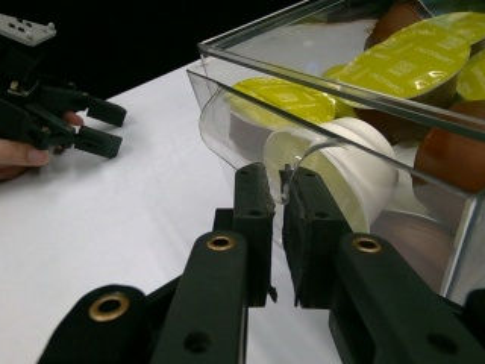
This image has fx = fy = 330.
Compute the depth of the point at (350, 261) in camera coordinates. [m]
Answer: 0.067
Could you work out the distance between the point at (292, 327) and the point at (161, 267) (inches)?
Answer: 3.5
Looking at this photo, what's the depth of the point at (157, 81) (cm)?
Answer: 47.1
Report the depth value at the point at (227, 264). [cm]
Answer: 6.5
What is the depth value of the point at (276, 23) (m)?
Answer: 0.192
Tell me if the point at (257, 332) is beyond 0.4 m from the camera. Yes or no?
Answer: no
